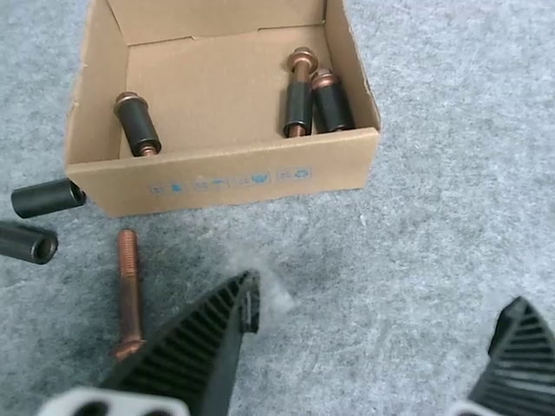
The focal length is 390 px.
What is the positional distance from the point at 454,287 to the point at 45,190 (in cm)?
23.1

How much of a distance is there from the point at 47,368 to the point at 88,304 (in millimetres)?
34

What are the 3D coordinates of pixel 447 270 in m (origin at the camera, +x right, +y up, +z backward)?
(0.085, -0.033, -0.209)

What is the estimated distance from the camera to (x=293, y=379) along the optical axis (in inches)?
7.34

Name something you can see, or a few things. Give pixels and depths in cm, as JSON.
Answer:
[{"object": "cardboard box", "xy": [225, 182], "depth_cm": 20.9}]

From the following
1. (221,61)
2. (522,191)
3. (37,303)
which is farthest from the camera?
(221,61)

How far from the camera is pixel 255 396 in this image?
0.18m

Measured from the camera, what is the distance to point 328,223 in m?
0.23

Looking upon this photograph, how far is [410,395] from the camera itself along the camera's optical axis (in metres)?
0.18

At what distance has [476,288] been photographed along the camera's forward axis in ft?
0.67

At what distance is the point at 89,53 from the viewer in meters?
0.23

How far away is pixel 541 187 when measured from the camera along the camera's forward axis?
23.1cm

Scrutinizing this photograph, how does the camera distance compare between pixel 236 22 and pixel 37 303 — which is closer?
pixel 37 303

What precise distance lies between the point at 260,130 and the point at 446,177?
0.12m

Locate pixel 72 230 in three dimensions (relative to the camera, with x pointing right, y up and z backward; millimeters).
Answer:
(-124, -13, -226)

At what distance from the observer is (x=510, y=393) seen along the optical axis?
0.08 m

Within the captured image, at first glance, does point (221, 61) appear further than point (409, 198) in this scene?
Yes

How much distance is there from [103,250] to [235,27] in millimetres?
185
